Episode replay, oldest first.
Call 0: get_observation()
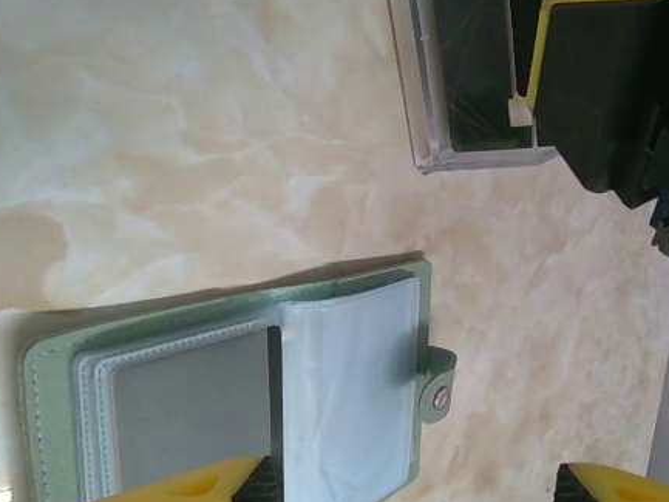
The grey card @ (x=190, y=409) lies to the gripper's left.
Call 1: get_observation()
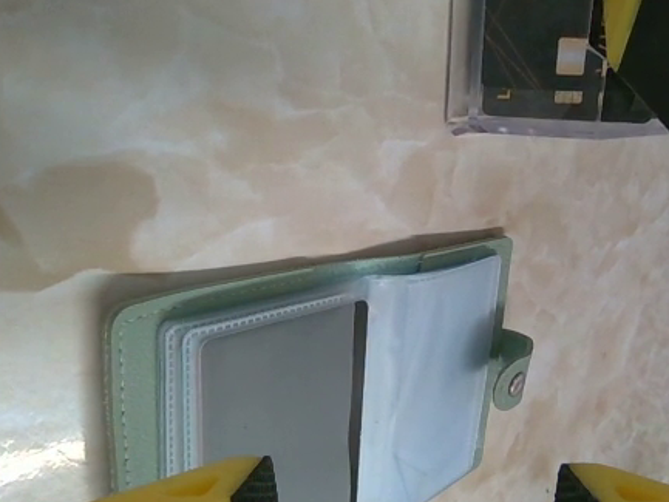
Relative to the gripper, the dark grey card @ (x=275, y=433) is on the left.
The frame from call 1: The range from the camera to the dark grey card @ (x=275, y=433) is 161 millimeters.
